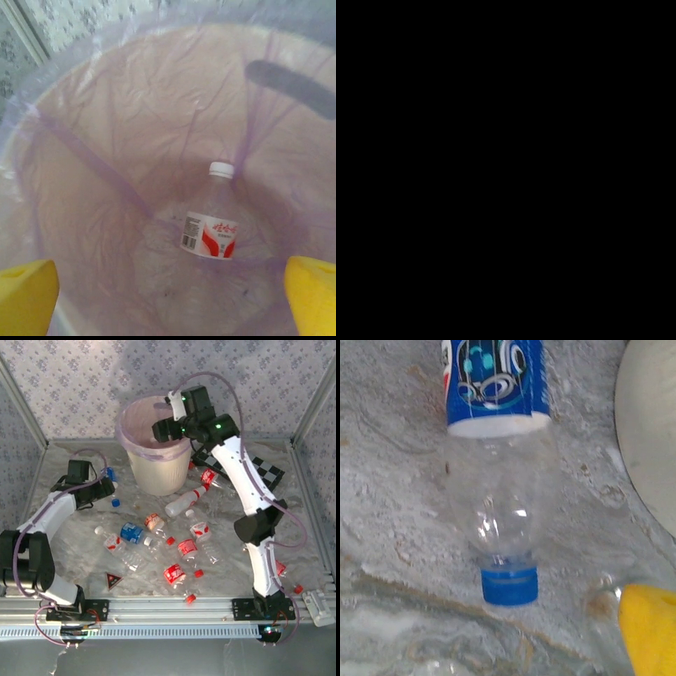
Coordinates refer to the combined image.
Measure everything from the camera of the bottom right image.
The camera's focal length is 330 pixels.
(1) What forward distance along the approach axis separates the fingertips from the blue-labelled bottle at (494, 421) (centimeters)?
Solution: 8.8 cm
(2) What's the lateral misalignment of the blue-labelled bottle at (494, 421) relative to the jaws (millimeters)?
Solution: right by 10 mm
